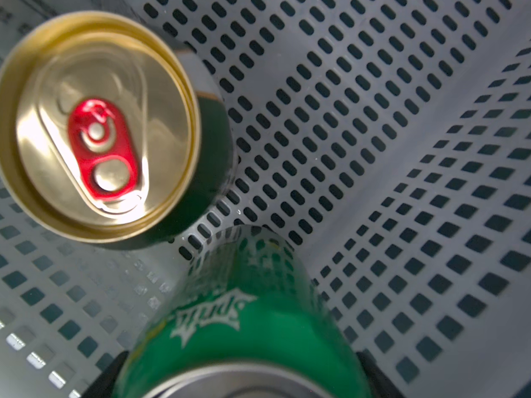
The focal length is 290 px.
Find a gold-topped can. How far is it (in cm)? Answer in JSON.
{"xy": [112, 139], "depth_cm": 7.4}
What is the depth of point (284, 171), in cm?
18.8
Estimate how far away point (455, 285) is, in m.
0.11
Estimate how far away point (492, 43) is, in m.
0.18
